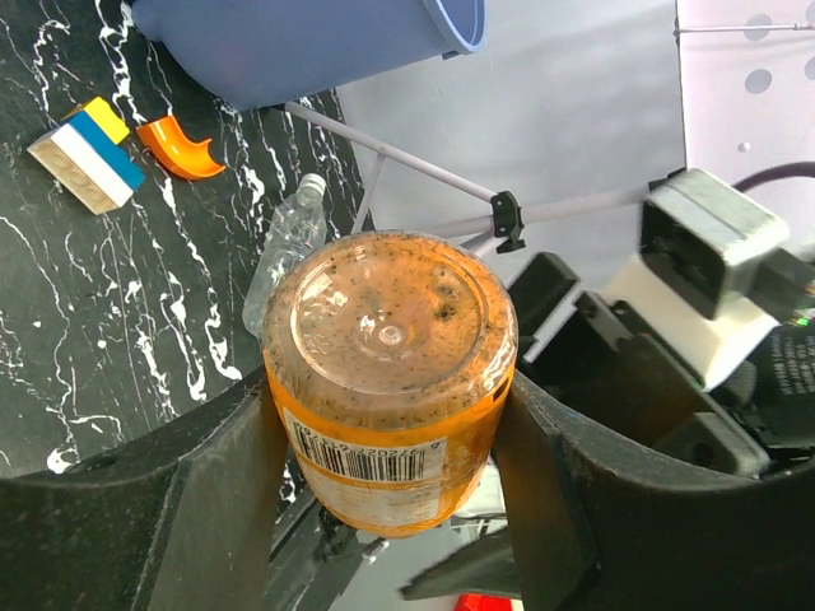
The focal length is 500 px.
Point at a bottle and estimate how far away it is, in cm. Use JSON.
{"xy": [391, 336], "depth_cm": 11.7}
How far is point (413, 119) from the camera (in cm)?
75.3
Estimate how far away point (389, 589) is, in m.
0.731
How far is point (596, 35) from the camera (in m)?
0.620
